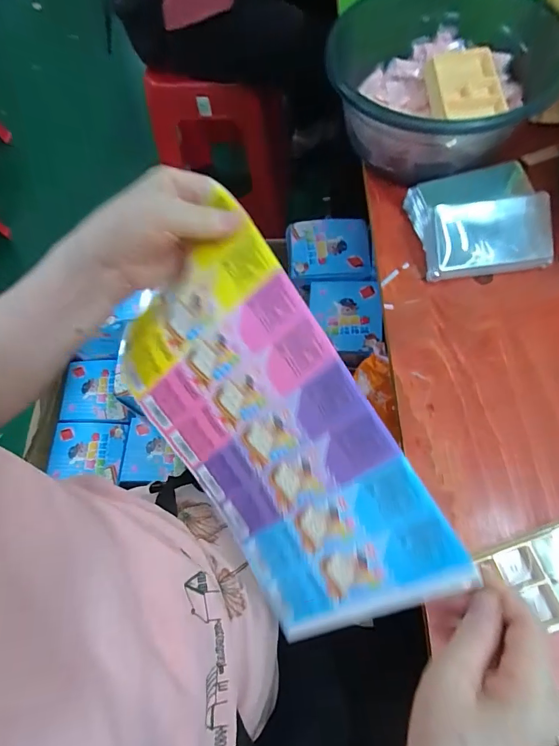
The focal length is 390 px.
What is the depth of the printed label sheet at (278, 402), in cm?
31.0
